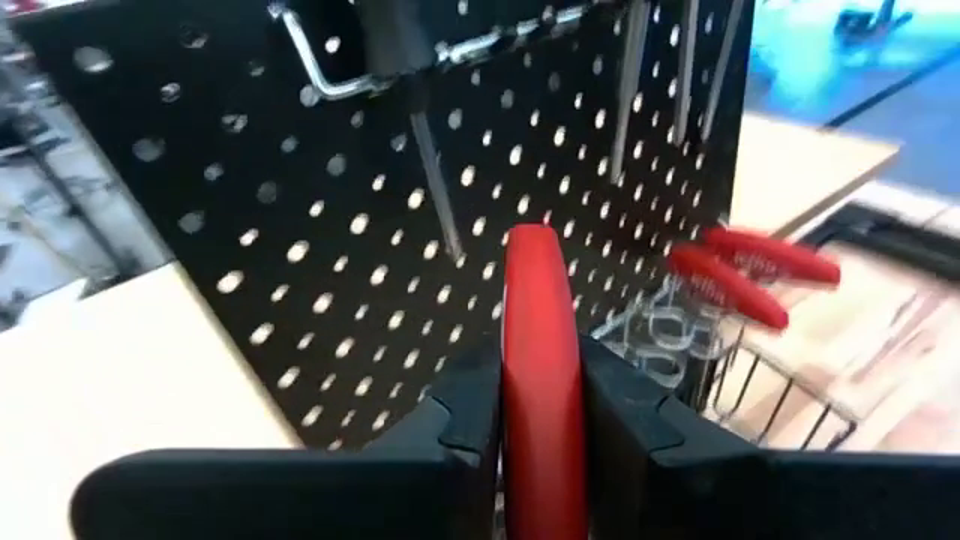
If the red T-handled key located at 717,284 tows the red handle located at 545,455 behind it, which way is the pair heading in the image, right or left?
Answer: right
If this camera image were flipped horizontally twice, which side of the red handle would the red T-handled key located at 717,284 be on: left or right?
Answer: right
If pixel rows were numbered from the bottom of the photo upward, which of the red handle or the thin metal shaft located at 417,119 would sit on a higher-numbered row?
Answer: the thin metal shaft
